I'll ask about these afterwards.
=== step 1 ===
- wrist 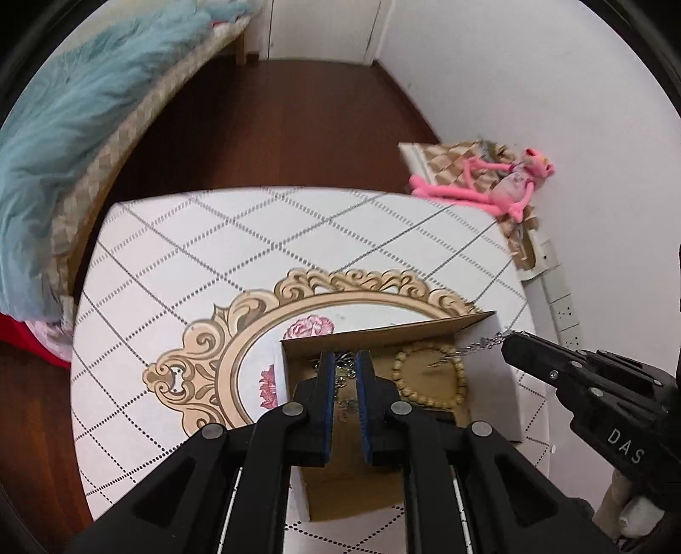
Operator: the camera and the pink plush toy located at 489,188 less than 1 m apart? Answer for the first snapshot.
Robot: Yes.
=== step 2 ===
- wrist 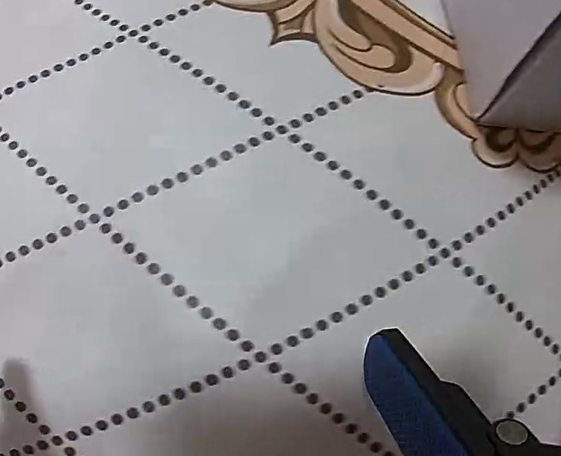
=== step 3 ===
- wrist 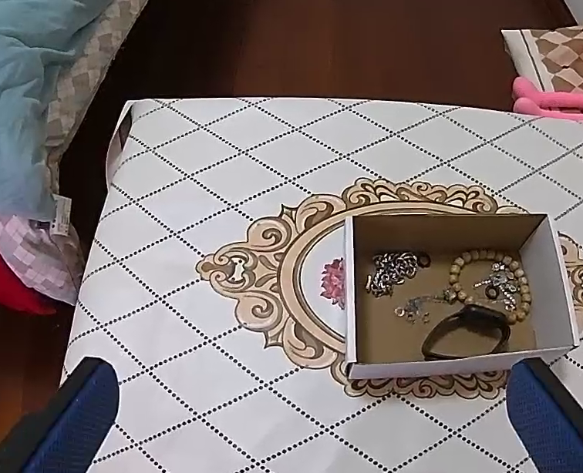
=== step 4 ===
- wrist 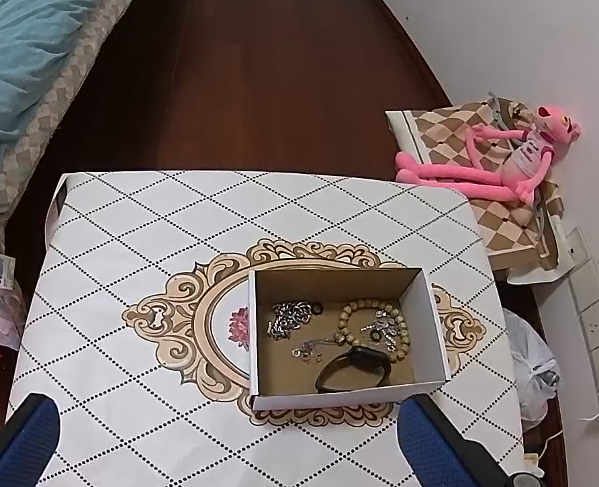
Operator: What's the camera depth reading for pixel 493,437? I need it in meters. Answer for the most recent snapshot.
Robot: 0.384
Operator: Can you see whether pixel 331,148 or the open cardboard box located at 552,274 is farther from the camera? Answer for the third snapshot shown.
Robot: pixel 331,148
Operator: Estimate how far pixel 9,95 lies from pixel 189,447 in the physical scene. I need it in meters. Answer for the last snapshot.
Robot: 0.558
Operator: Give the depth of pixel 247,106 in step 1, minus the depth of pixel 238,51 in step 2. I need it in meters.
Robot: 0.899
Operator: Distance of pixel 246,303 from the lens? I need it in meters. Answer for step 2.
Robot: 0.129
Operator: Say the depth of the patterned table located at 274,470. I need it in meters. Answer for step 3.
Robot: 0.349
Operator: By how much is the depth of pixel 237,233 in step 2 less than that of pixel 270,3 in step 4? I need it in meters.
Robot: 1.716
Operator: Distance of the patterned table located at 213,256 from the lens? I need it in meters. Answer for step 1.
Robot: 0.240
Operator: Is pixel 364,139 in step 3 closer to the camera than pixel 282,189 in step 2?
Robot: No.
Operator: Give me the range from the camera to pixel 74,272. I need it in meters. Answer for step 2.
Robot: 0.126
